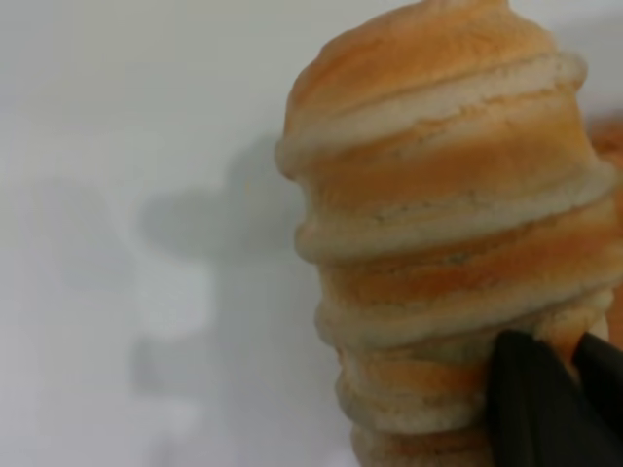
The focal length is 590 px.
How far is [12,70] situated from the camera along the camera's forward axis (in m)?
0.254

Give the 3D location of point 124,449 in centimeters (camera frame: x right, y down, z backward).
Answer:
(-8.0, 8.7, -24.8)

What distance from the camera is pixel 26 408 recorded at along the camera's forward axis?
0.243 metres

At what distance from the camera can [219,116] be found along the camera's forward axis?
0.872ft

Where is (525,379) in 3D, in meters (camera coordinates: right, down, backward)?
(0.037, 0.025, -0.107)

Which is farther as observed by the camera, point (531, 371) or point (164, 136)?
point (164, 136)

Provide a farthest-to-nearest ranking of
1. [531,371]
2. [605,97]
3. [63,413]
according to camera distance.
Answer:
[605,97]
[63,413]
[531,371]

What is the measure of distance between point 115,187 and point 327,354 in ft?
0.385

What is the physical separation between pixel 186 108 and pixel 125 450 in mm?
148

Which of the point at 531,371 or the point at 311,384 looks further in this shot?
the point at 311,384

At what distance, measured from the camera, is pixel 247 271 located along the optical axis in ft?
0.863

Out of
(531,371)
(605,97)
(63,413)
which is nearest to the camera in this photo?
(531,371)

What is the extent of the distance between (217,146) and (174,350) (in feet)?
0.298

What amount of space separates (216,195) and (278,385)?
8.8 centimetres

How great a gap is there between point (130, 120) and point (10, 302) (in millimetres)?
90

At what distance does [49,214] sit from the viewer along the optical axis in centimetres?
25.0

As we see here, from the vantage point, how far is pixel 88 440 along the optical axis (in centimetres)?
24.6

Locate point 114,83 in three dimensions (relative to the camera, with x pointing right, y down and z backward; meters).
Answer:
(-0.088, -0.068, -0.260)

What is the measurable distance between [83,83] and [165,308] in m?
0.103

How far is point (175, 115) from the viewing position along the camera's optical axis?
262mm

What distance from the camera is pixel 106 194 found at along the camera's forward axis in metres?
0.255

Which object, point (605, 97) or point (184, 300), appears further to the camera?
point (605, 97)

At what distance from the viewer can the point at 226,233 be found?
0.263 metres
